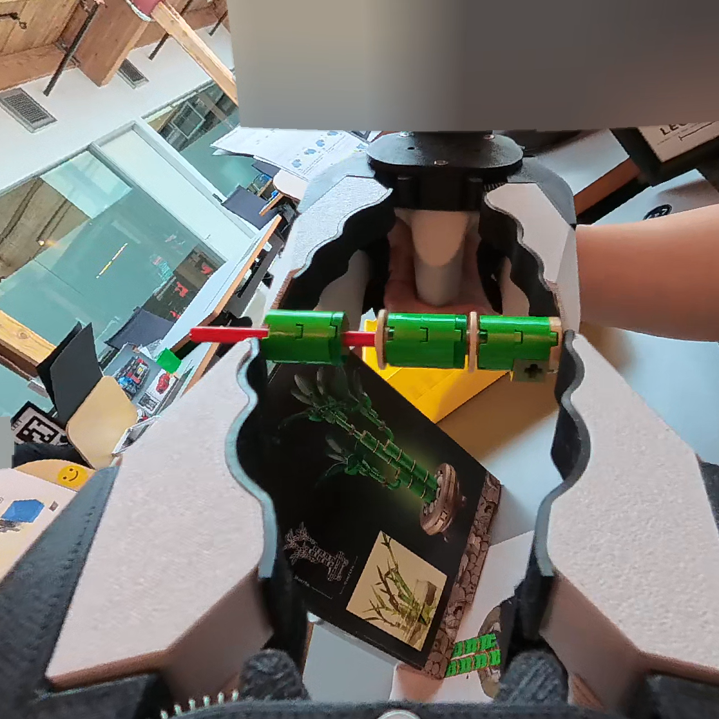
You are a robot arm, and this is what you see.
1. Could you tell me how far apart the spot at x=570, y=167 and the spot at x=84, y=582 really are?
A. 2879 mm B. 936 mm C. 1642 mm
B
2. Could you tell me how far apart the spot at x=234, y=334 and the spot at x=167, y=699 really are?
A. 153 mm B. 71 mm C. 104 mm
C
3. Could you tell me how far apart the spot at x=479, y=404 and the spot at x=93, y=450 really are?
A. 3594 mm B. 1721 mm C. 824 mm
B
